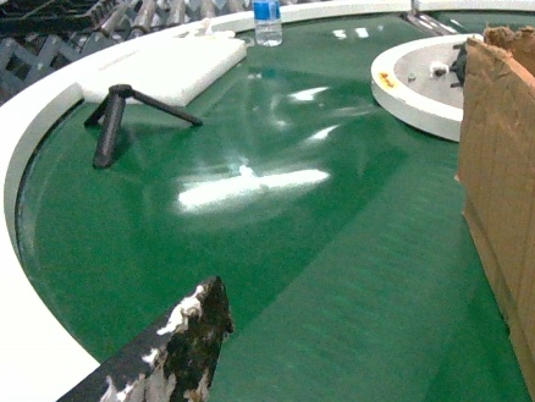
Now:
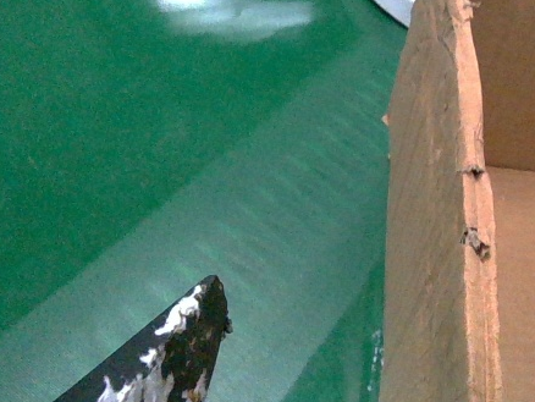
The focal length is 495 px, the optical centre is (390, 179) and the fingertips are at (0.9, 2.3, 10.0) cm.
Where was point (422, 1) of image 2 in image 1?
[473, 76]
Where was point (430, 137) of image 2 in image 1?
[506, 126]
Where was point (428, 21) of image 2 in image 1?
[482, 80]
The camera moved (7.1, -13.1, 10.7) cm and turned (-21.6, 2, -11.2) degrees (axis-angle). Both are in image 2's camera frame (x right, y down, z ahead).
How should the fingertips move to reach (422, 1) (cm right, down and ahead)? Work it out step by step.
Match in image 1: (473, 76)
Lens distortion: small
Without the rotation = (473, 76) rotated by (21.6, -2, 11.2) degrees = (509, -123)
Parallax in y = -123 - 1 = -124 px
Pixels from centre = -123 - 179 = -302 px
Depth = (focal length * move down - pixels from centre * move ahead) / parallax = (495 * (-13.1) - (-302) * 10.7) / (-124) = (-6484.5 - (-3231.4)) / (-124) = -3253.1 / (-124) = 26.2 cm
Right of the camera = (x - centre x) * depth / focal length = (422 - 390) * 26.2 / 495 = 1.7 cm
Down from the camera = (y - centre y) * depth / focal length = (1 - 179) * 26.2 / 495 = -9.4 cm
Offset = (right, down, depth) - fingertips = (1.7, -9.4, 26.2) - (0.9, 2.3, 10.0) = (0.8, -11.7, 16.2) cm
Would closing now pinch that exact spot? no
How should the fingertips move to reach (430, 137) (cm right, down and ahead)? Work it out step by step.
Match in image 1: (506, 126)
Lens distortion: small
Without the rotation = (506, 126) rotated by (21.6, -2, 11.2) degrees = (528, -52)
Parallax in y = -52 - 137 = -189 px
Pixels from centre = -52 - 179 = -231 px
Depth = (focal length * move down - pixels from centre * move ahead) / parallax = (495 * (-13.1) - (-231) * 10.7) / (-189) = (-6484.5 - (-2471.7)) / (-189) = -4012.8 / (-189) = 21.2 cm
Right of the camera = (x - centre x) * depth / focal length = (430 - 390) * 21.2 / 495 = 1.7 cm
Down from the camera = (y - centre y) * depth / focal length = (137 - 179) * 21.2 / 495 = -1.8 cm
Offset = (right, down, depth) - fingertips = (1.7, -1.8, 21.2) - (0.9, 2.3, 10.0) = (0.8, -4.1, 11.2) cm
Would closing now pinch that exact spot? no
